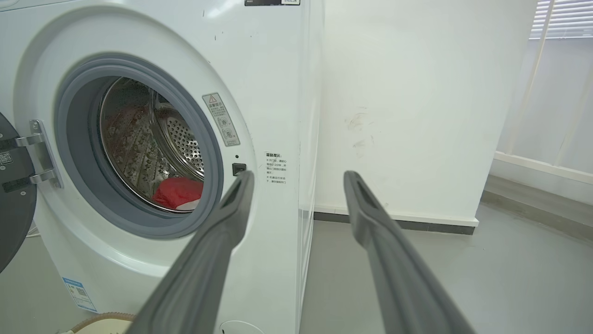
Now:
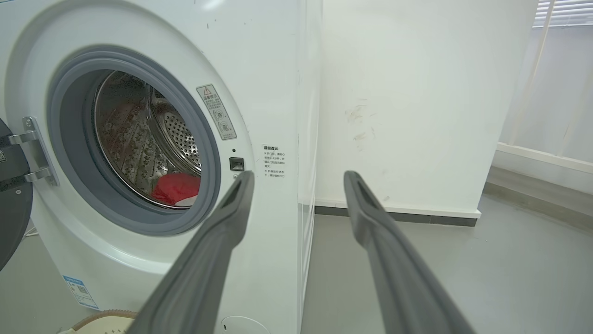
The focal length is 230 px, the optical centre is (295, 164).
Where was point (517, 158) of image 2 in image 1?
[515, 167]
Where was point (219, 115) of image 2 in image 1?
[224, 122]
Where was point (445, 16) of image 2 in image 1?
[444, 27]
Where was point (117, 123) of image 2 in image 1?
[121, 127]
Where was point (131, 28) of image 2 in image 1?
[140, 37]
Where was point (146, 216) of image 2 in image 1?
[147, 219]
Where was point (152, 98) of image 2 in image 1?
[155, 103]
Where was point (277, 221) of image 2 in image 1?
[277, 226]
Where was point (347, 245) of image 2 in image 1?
[346, 251]
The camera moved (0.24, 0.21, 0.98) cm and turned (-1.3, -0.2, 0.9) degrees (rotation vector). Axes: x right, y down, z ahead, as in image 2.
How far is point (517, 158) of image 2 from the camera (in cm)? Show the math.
Same point in image 1: (515, 167)
Lens distortion: too large to triangulate
Depth ~ 128.2 cm
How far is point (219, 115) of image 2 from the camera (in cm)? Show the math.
Same point in image 1: (224, 122)
Lens distortion: small
Without the rotation = (224, 122) rotated by (1.3, 0.2, -0.9) degrees = (224, 118)
Shift in x = 224 - 219 = 5 px, too small to triangulate
Depth ~ 33.7 cm
